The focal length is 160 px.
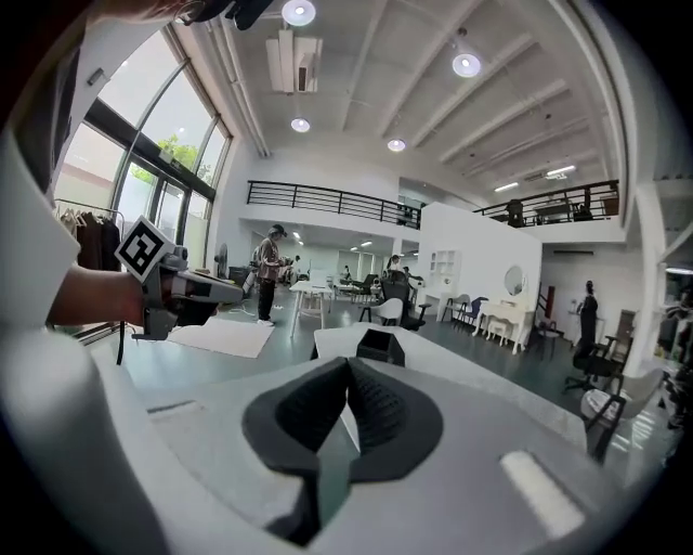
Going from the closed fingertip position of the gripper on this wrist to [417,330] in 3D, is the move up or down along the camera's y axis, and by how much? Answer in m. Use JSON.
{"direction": "down", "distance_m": 0.695}

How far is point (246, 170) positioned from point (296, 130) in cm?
238.4

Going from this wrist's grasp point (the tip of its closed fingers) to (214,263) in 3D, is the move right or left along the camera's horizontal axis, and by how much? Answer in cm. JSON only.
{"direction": "left", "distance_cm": 333.1}

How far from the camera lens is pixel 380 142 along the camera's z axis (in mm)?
5198

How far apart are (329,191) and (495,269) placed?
518.4cm

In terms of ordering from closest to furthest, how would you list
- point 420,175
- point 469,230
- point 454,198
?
1. point 469,230
2. point 420,175
3. point 454,198

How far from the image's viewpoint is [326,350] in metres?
0.710

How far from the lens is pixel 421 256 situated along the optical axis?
5388mm

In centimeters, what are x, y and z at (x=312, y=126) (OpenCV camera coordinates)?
(-120.7, -527.5, 451.8)

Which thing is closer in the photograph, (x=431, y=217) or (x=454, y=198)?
(x=431, y=217)

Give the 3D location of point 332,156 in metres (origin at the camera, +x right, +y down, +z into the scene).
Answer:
(-0.478, -4.175, 4.986)

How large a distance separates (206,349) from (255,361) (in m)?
0.665

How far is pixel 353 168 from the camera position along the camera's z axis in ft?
16.971

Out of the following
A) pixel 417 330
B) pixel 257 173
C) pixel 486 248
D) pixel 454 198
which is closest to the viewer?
pixel 417 330

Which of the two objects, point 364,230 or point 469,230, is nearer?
point 469,230

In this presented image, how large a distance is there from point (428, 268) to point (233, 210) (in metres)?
6.225

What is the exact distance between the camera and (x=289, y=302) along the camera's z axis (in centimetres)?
430.1

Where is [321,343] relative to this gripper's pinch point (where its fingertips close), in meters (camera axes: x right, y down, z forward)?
(-0.122, 0.288, 0.678)

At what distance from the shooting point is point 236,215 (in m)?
4.231

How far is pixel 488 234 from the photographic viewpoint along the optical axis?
3.059 m

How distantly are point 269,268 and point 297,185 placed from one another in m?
3.708

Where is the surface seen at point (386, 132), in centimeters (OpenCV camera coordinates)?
(146.6, -531.4, 484.9)

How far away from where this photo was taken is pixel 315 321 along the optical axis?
124.61 inches

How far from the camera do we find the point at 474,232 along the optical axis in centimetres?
344.2

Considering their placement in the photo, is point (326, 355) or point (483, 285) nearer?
point (326, 355)

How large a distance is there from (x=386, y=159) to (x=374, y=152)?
531 millimetres

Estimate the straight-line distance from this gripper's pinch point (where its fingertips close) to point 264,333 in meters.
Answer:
2.613
